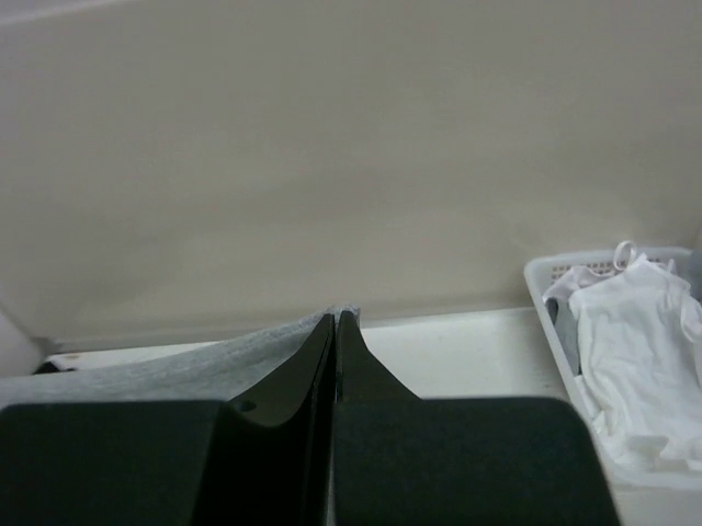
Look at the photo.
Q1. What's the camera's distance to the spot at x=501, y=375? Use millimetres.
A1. 661

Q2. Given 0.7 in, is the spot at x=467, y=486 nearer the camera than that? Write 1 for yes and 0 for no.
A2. 0

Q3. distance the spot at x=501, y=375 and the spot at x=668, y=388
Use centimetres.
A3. 21

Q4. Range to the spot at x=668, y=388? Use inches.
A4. 22

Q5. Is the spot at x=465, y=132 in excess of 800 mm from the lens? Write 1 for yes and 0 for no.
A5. 0

